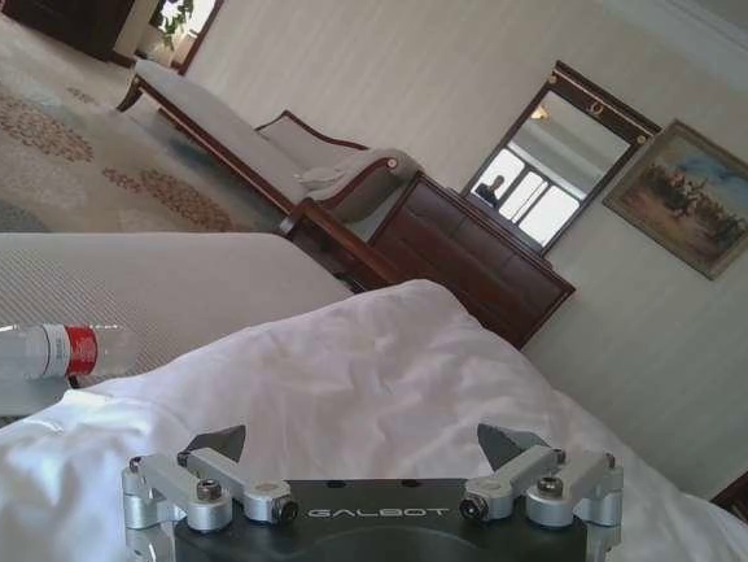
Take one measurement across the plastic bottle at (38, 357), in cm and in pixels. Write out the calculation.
Actual size ≈ 5.9 cm
Edges: (38, 326), (38, 378)
Size in pixels = 378 − 326 = 52 px
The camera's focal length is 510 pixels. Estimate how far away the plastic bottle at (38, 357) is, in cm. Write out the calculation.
Depth = focal length × actual size / size in pixels = 510 × 5.9 / 52 = 57.9 cm
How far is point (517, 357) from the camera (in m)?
1.486
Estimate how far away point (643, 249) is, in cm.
314.4
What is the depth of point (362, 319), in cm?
88.3
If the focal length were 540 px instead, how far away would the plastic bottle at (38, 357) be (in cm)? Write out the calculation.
Depth = focal length × actual size / size in pixels = 540 × 5.9 / 52 = 61.3 cm
